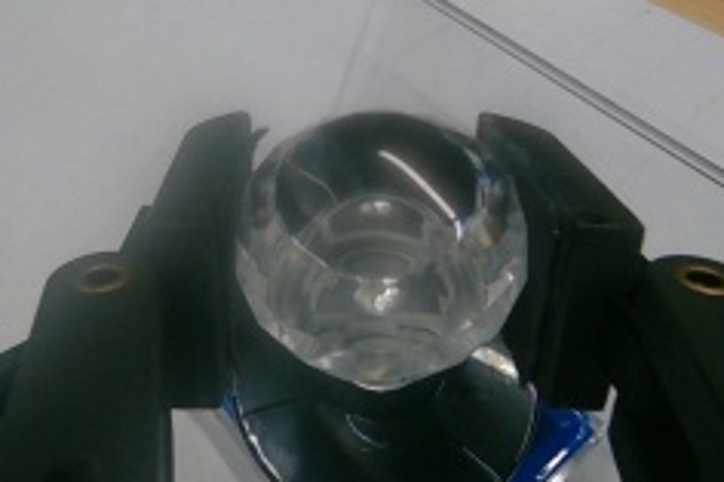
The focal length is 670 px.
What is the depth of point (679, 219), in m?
0.18
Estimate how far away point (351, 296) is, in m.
0.08
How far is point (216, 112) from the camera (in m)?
0.31
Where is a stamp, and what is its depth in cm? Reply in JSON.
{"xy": [381, 244], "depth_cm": 8.2}
